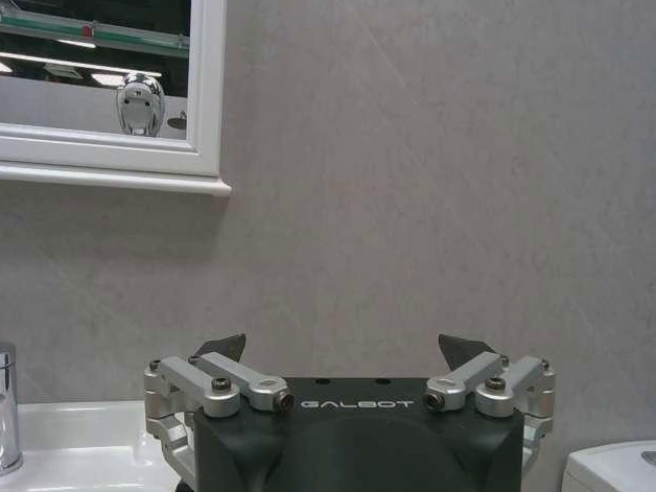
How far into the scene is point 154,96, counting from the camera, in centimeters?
62.0 centimeters
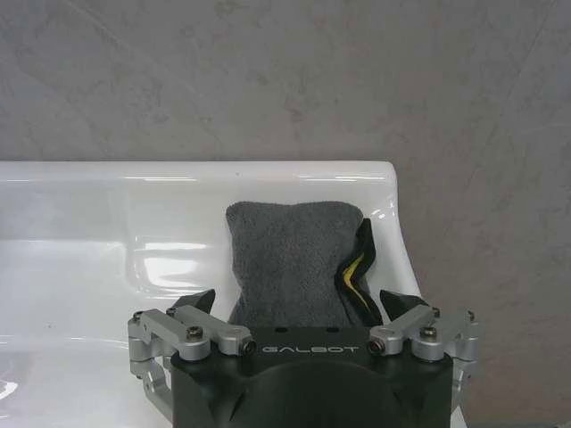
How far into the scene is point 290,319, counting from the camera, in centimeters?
20.8 centimeters
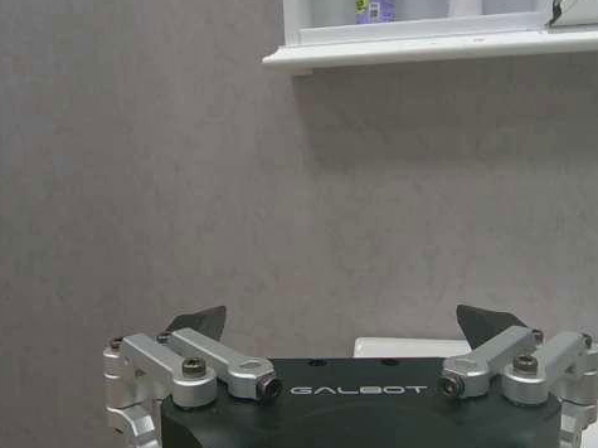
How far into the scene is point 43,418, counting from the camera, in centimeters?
88.7 centimeters
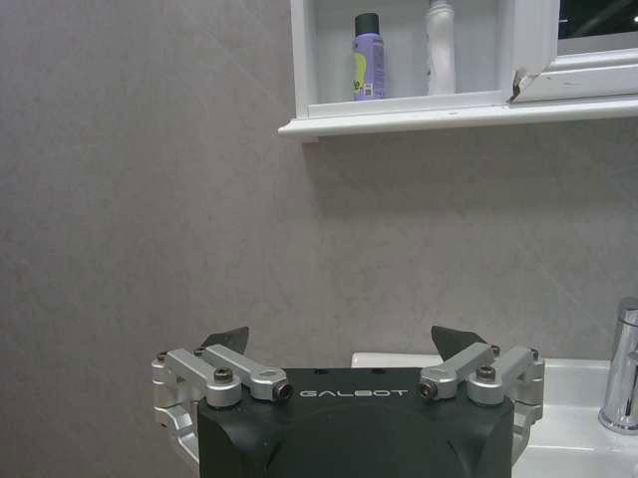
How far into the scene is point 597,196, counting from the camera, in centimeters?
58.4 centimeters
